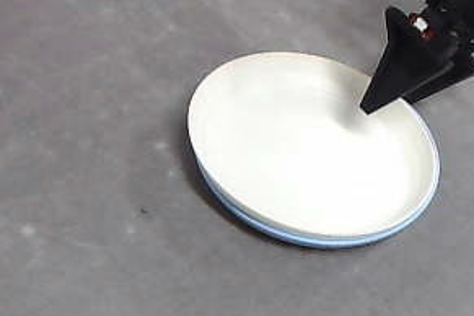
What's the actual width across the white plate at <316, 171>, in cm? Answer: 20
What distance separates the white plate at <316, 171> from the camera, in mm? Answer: 591
